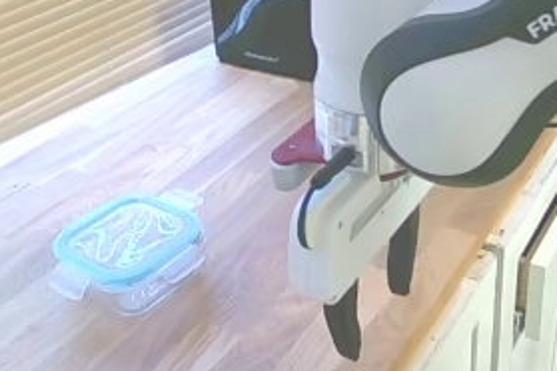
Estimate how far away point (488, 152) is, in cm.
40.9
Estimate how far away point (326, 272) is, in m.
0.532
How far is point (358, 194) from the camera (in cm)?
54.7
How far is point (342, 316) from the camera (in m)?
0.605
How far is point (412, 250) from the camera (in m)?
0.682
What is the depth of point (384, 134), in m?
0.429
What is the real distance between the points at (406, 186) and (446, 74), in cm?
23.2
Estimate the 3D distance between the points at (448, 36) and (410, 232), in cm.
30.3
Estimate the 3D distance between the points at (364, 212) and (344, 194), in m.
0.037
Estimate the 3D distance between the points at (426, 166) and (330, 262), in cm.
14.1
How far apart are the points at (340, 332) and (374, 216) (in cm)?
10.9
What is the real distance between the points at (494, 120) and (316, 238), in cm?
17.7
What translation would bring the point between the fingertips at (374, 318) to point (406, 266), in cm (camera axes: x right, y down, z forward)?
2.8, -4.2, 1.1
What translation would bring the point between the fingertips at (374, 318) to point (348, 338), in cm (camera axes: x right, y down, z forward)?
-2.3, 0.2, -5.1
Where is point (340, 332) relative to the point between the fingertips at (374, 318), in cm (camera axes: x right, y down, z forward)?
-2.9, -0.3, -5.0
